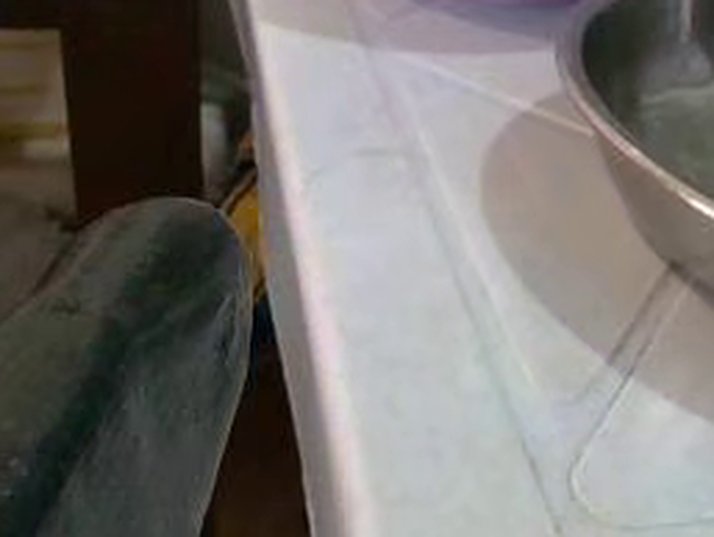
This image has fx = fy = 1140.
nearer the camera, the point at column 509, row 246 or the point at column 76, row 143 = The point at column 509, row 246
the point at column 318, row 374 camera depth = 199 millimeters
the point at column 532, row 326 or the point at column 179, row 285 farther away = The point at column 532, row 326
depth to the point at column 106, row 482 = 72 millimeters
